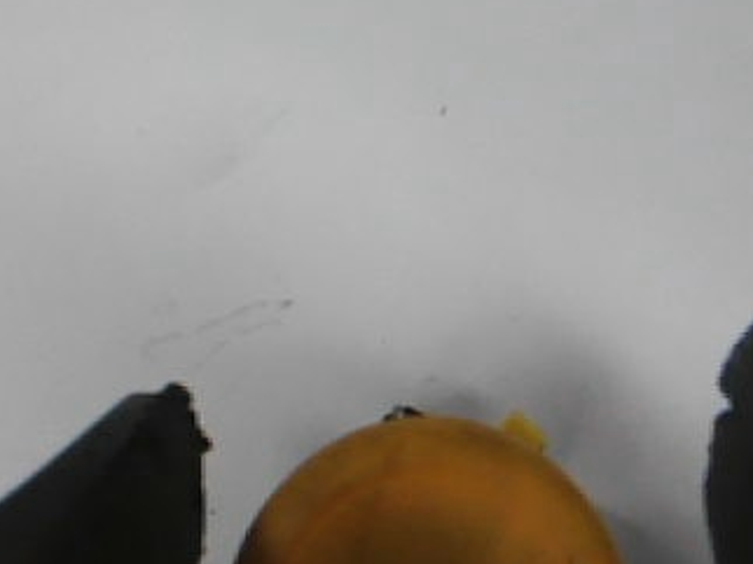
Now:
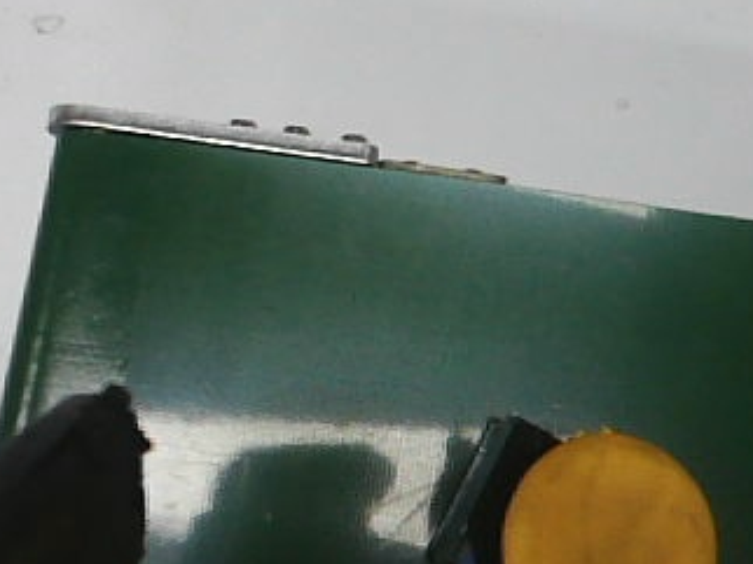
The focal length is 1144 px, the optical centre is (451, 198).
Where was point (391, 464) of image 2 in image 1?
out of view
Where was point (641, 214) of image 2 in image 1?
out of view
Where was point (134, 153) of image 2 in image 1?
out of view
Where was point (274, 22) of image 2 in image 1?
out of view
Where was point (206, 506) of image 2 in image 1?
out of view
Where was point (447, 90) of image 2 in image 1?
out of view
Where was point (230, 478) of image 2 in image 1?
out of view
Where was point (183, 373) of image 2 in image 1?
out of view
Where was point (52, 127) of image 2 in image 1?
out of view
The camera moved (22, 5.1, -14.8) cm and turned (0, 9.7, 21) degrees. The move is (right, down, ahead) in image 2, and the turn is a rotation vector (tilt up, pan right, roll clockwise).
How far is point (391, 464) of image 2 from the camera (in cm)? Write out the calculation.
Match in image 1: out of view, so can't triangulate
Depth ≈ 26.8 cm
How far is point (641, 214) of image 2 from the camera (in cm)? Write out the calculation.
Match in image 1: out of view, so can't triangulate
Depth ≈ 28.5 cm
